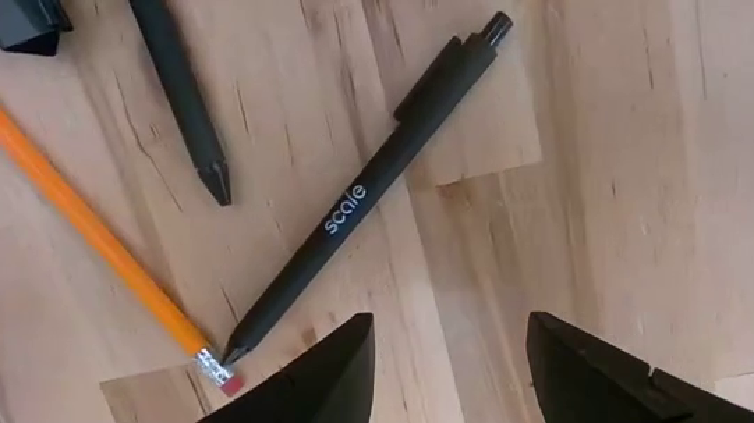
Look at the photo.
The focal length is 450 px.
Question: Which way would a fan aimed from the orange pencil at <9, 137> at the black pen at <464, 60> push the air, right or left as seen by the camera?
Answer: right

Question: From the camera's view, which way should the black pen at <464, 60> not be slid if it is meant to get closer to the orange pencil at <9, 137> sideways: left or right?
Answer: right

